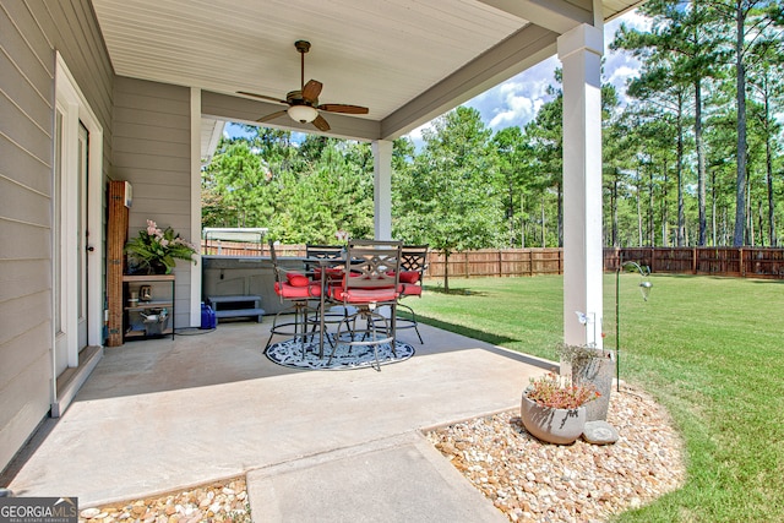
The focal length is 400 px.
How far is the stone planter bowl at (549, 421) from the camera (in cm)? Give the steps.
Opposite edges: (520, 412), (584, 428)
Actual size ≈ 32.9 cm
Size in the image = √((584 − 520)² + (428 − 412)²) = 66 px
Distance = focal length × actual size ÷ size in the image = 400 × 32.9 ÷ 66 = 199.4 cm
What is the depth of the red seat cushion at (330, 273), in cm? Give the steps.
Opposite edges: (313, 274), (344, 272)
Actual size ≈ 30.1 cm
Size in the image = √((344 − 313)² + (274 − 272)²) = 31 px
Distance = focal length × actual size ÷ size in the image = 400 × 30.1 ÷ 31 = 388.4 cm
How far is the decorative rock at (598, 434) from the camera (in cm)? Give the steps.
Opposite edges: (581, 434), (618, 434)
Actual size ≈ 18.8 cm
Size in the image = 618 − 581 = 37 px
Distance = focal length × actual size ÷ size in the image = 400 × 18.8 ÷ 37 = 203.2 cm
